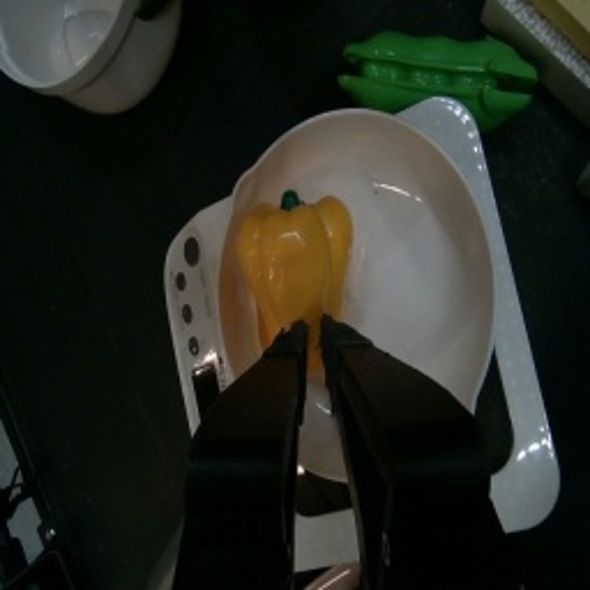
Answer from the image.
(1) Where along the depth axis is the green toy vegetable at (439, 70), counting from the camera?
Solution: 6.7 inches
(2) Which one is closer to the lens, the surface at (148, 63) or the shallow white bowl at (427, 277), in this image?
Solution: The shallow white bowl at (427, 277)
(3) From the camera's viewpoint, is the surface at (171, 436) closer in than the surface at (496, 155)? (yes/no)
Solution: No
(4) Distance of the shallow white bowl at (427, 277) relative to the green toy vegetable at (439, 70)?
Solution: 3.0 inches
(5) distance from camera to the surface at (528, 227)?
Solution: 7.2 inches
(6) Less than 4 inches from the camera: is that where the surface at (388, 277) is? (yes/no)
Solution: No
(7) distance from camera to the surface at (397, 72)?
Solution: 6.9 inches
